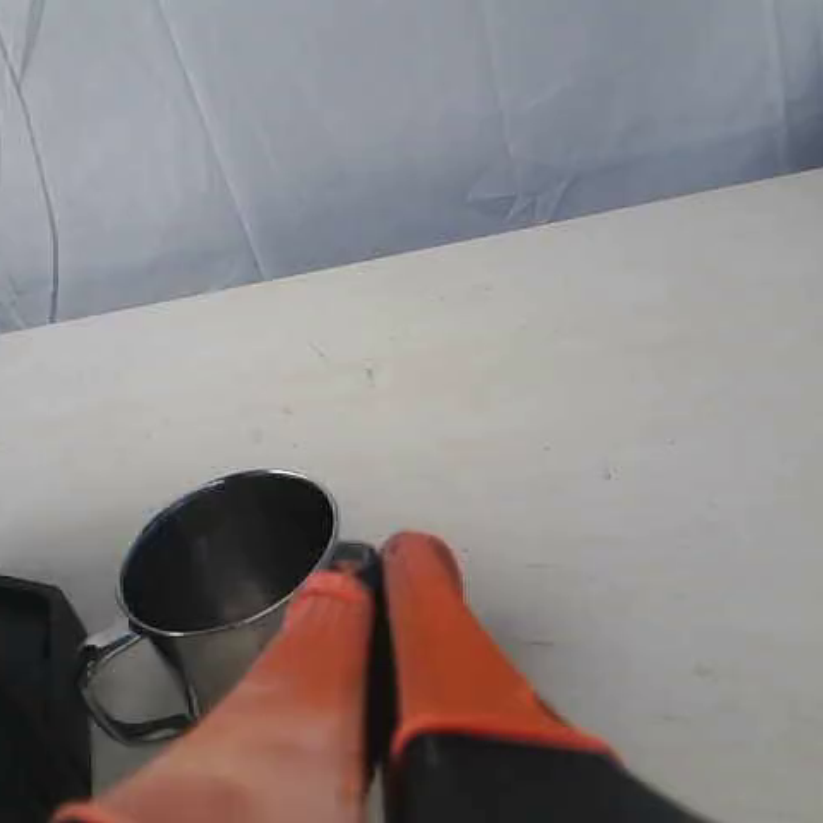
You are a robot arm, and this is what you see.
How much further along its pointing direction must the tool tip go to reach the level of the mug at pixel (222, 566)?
Approx. 8 inches.
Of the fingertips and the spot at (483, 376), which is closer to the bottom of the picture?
The fingertips.
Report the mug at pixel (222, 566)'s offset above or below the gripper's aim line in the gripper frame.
Down by 5 inches.
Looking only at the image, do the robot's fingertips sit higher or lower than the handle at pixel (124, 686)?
Higher.
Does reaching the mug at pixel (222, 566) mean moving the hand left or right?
Left.
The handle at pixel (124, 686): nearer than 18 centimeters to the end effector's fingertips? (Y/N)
N.
